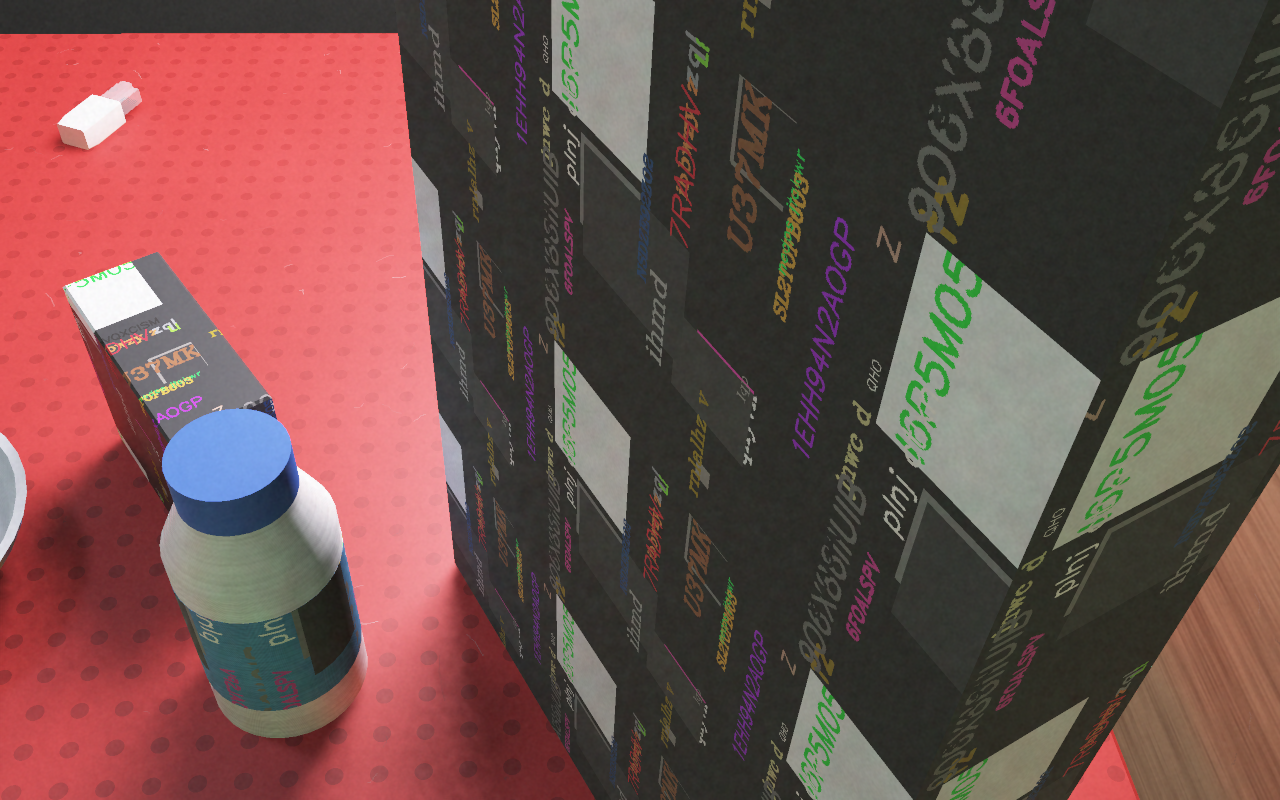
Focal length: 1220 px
1. What is the depth value of the surface at (854, 566)?
(A) 8 centimeters
(B) 17 centimeters
(C) 23 centimeters
(D) 12 centimeters
B
2. The bottle at (261, 575) to the surface at (632, 438), how far?
(A) 12 centimeters
(B) 18 centimeters
A
3. hey which is further back, the bottle at (261, 575) or the plug at (98, 116)
(A) the bottle
(B) the plug
B
4. Does the camera see the surface at (548, 691) from a shorter distance than the surface at (632, 438)?
(A) No
(B) Yes
A
5. distance from camera to the surface at (164, 468)?
(A) 62 centimeters
(B) 290 centimeters
(C) 29 centimeters
(D) 134 centimeters
C
